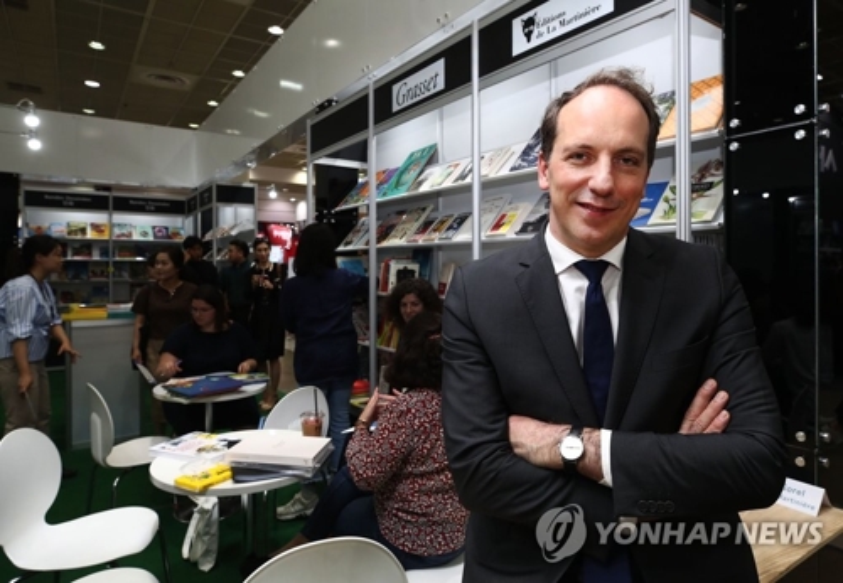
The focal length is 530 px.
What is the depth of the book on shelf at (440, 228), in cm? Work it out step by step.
Endpoints: (449, 213), (427, 241)
True span ≈ 22.3 cm
Apparent span = √((449 - 427)² + (241 - 213)²) = 36 px
Distance = focal length · true span / apparent span = 530 · 22.3 / 36 = 328.3 cm
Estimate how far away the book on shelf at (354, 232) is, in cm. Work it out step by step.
Endpoints: (368, 217), (344, 247)
True span ≈ 31.4 cm
Apparent span = √((368 - 344)² + (247 - 217)²) = 38 px
Distance = focal length · true span / apparent span = 530 · 31.4 / 38 = 437.9 cm
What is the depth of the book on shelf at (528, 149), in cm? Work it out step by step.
Endpoints: (539, 128), (511, 172)
True span ≈ 26.5 cm
Apparent span = √((539 - 511)² + (172 - 128)²) = 52 px
Distance = focal length · true span / apparent span = 530 · 26.5 / 52 = 270.1 cm
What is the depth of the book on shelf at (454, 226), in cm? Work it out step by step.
Endpoints: (466, 211), (442, 240)
True span ≈ 22.7 cm
Apparent span = √((466 - 442)² + (240 - 211)²) = 38 px
Distance = focal length · true span / apparent span = 530 · 22.7 / 38 = 316.6 cm
